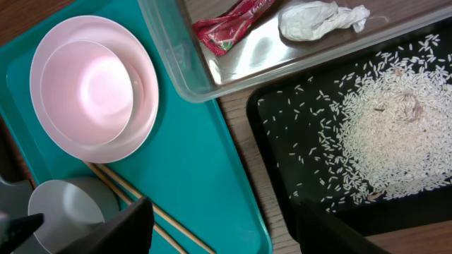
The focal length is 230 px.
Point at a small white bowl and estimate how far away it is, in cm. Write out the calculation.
Position in the image: (87, 94)
Opposite edges: (86, 41), (86, 144)
Size in pixels = 144 - 41 = 103 px
True size ≈ 12.9 cm
Depth = focal length * true size / size in pixels = 230 * 12.9 / 103 = 28.8 cm
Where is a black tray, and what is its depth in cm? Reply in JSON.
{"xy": [383, 216], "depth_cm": 25.6}
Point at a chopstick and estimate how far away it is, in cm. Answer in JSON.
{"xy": [93, 168], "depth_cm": 32.6}
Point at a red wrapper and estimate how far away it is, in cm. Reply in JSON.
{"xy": [220, 31], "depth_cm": 25.7}
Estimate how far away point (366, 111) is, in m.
0.252
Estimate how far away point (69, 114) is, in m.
0.299
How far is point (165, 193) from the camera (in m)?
0.317
